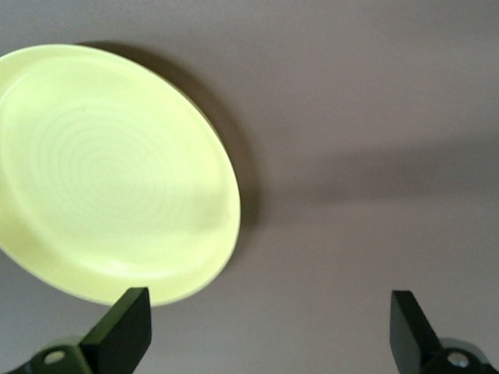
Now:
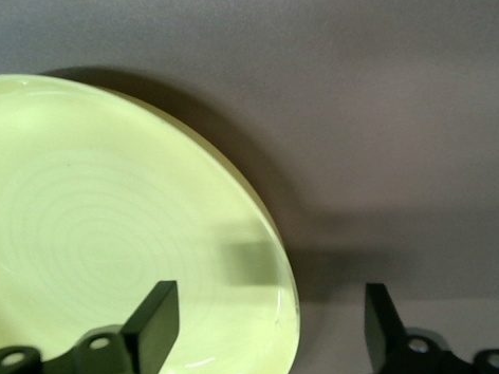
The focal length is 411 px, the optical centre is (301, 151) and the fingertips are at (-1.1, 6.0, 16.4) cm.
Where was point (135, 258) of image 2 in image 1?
[130, 176]
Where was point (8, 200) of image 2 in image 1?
[38, 136]
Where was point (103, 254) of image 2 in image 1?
[106, 174]
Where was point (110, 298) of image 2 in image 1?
[109, 208]
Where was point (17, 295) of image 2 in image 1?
[39, 207]
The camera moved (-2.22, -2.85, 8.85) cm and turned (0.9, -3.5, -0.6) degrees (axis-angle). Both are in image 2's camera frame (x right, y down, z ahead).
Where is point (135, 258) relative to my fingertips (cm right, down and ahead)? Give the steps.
Match in image 1: (130, 176)
Lens distortion: small
Without the rotation = (130, 176) rotated by (-0.9, 3.5, 0.6) degrees = (158, 180)
Parallax in y = 180 - 258 = -78 px
Pixels from centre = 180 - 151 = 29 px
Depth = (focal length · move down - pixels from centre · move ahead) / parallax = (411 · (-2.85) - 29 · 8.85) / (-78) = (-1171.35 - 256.65) / (-78) = -1428 / (-78) = 18.3 cm
Right of the camera = (x - centre x) · depth / focal length = (135 - 301) · 18.3 / 411 = -7.4 cm
Down from the camera = (y - centre y) · depth / focal length = (258 - 151) · 18.3 / 411 = 4.8 cm
From the fingertips = (right, down, depth) - fingertips = (-7.4, 4.8, 18.3) - (-1.1, 6.0, 16.4) = (-6.3, -1.2, 1.9) cm
Is that point where the fingertips would close? no
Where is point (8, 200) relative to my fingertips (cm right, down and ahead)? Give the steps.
Match in image 1: (38, 136)
Lens distortion: small
Without the rotation = (38, 136) rotated by (-0.9, 3.5, 0.6) degrees = (72, 140)
Parallax in x = 72 - 8 = 64 px
Pixels from centre = 72 - 301 = -229 px
Depth = (focal length · move right - pixels from centre · move ahead) / parallax = (411 · (-2.22) - (-229) · 8.85) / 64 = (-912.42 - (-2026.65)) / 64 = 1114.23 / 64 = 17.4 cm
Right of the camera ≈ -12.6 cm
Down from the camera ≈ 2.1 cm
From the fingertips = (right, down, depth) - fingertips = (-12.6, 2.1, 17.4) - (-1.1, 6.0, 16.4) = (-11.5, -3.9, 1.0) cm
Is that point where the fingertips would close? no
